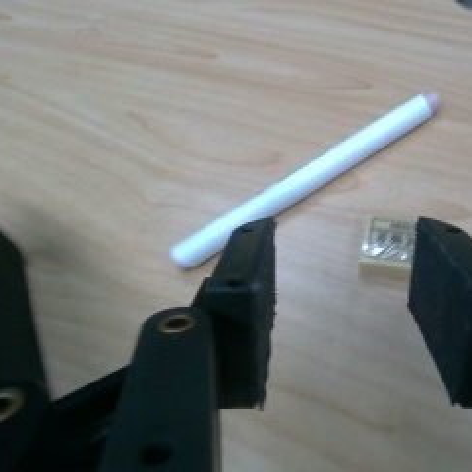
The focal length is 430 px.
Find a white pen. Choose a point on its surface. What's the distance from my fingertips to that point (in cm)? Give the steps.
Where the fingertips would meet: at (336, 260), depth ≈ 11.2 cm
White pen: at (396, 122), depth ≈ 20.1 cm
Forward = object depth − fingertip depth = 20.1 − 11.2 = 8.9 cm
Right of the fingertips ≈ 3.5 cm
Down from the fingertips ≈ -6.0 cm
Total distance = √(forward² + right² + down²) = √(8.9² + 3.5² + (-6.0)²) = 11.3 cm
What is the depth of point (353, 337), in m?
0.164
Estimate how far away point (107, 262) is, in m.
0.194
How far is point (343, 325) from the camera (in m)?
0.166
